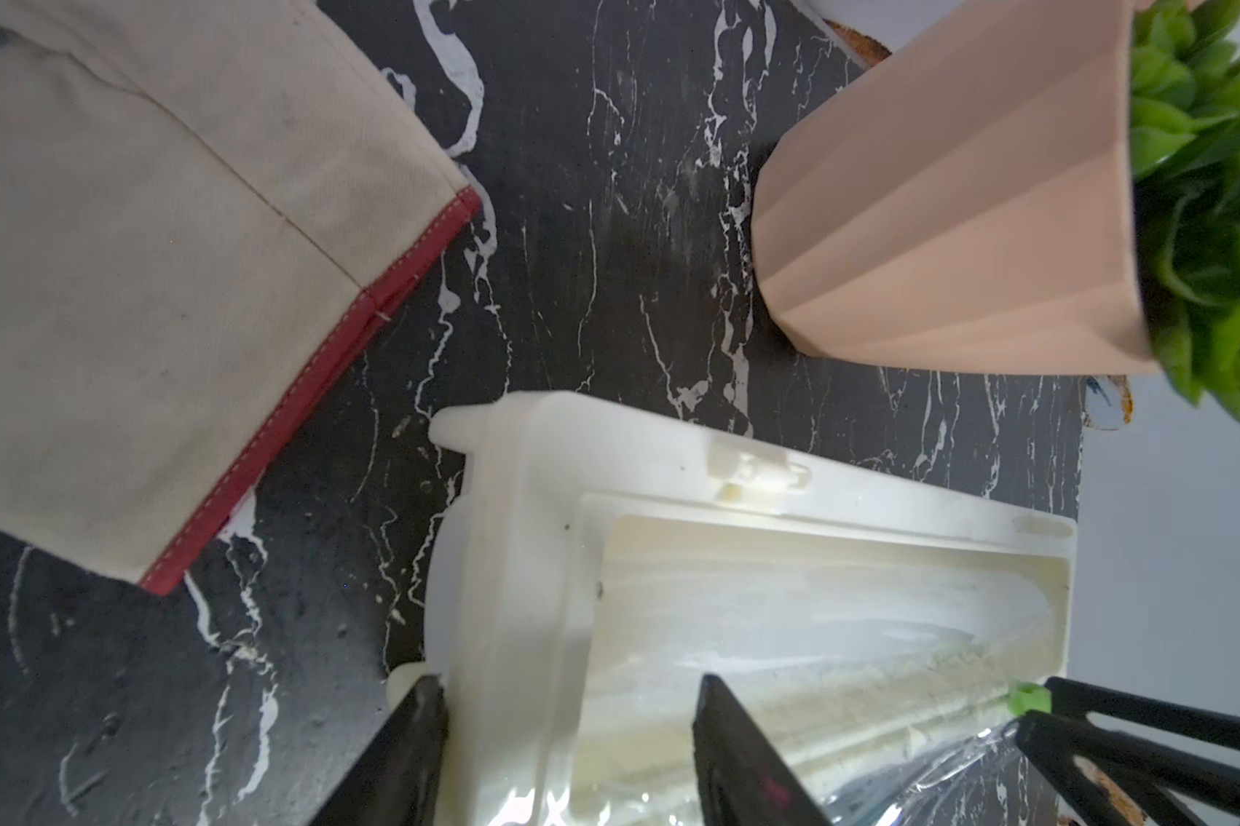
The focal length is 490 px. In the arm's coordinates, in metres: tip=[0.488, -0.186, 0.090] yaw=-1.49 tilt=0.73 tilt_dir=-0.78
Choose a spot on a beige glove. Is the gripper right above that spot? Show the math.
Beige glove: pixel (117, 265)
Where the gripper would land: (574, 703)
Offset right in the image ≈ -0.076 m
Offset up in the image ≈ 0.083 m
Image right, in the arm's axes = (cos(yaw), sin(yaw)) = (cos(-1.49), sin(-1.49)) = (0.081, -0.997)
Image up, in the arm's axes = (-sin(yaw), cos(yaw)) = (0.997, 0.081)
Move = offset right × image right + offset up × image up = -0.076 × (0.081, -0.997) + 0.083 × (0.997, 0.081) = (0.077, 0.082) m
Goal = tip + move = (0.488, -0.186) + (0.077, 0.082) = (0.565, -0.104) m
Length of the move = √(0.077² + 0.082²) = 0.112 m
Lined up (within 0.02 m)? 0.112 ≥ 0.02, so no
